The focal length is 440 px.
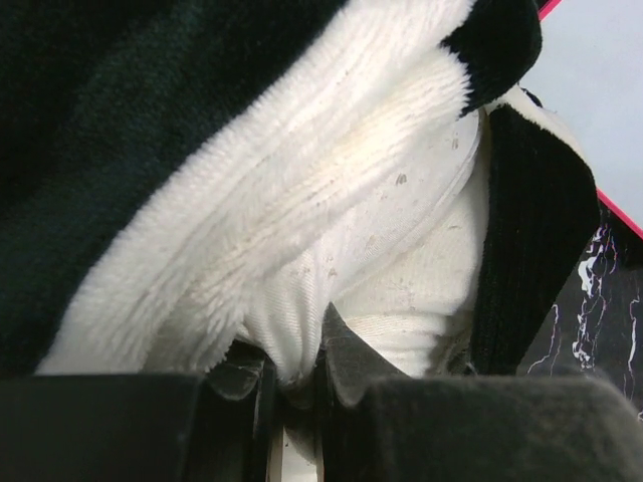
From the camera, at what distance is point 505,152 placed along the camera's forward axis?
15.3cm

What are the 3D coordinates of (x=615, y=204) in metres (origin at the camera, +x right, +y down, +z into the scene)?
(0.288, -0.036, 0.434)

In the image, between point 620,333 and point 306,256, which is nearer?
point 306,256

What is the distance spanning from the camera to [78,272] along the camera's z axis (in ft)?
0.256

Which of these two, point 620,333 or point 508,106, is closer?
point 508,106

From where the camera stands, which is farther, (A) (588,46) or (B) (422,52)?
(A) (588,46)

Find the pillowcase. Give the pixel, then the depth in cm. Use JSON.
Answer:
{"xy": [288, 161], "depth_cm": 7.9}

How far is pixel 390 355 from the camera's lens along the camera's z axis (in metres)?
0.148

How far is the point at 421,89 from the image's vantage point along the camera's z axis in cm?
8.9

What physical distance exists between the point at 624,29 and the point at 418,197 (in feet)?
1.106

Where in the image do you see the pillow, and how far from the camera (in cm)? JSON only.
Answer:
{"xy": [409, 271], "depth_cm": 14.5}

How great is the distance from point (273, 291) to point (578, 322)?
1.493 feet

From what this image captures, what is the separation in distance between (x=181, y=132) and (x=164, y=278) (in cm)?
2.7

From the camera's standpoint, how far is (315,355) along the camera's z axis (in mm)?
94

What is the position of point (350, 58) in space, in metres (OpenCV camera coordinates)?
(0.005, -0.031, 0.075)

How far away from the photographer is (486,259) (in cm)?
15.4

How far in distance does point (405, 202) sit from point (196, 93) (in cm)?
6.5

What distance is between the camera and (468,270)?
154 millimetres

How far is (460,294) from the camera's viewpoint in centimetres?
15.4
